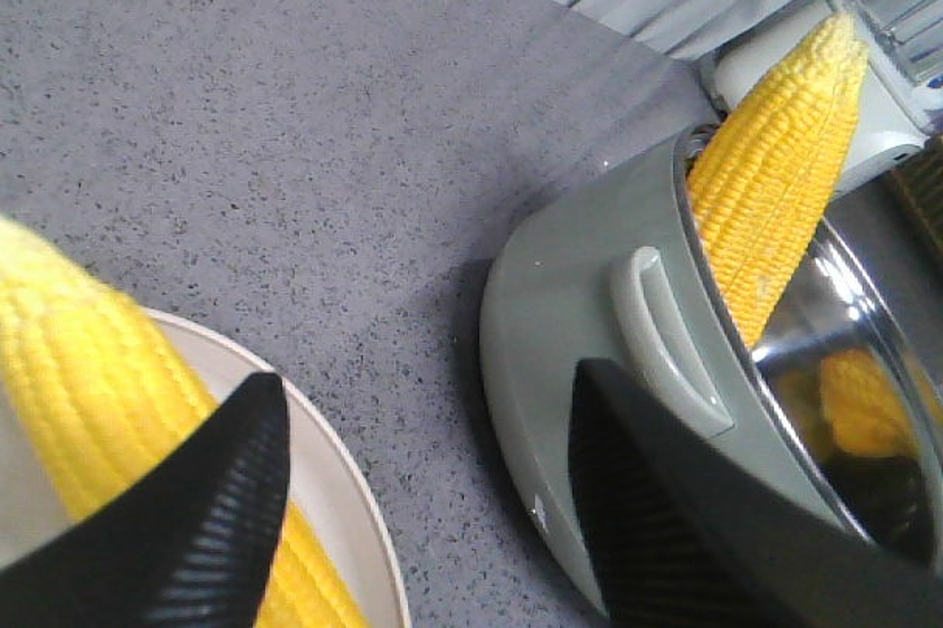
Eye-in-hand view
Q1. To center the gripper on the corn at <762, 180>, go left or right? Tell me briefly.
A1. The corn at <762, 180>? right.

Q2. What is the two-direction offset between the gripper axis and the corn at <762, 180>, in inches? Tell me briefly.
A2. Go 5.9 inches right and 1.3 inches down.

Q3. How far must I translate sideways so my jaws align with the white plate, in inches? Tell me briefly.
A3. My estimate is 4.5 inches left.

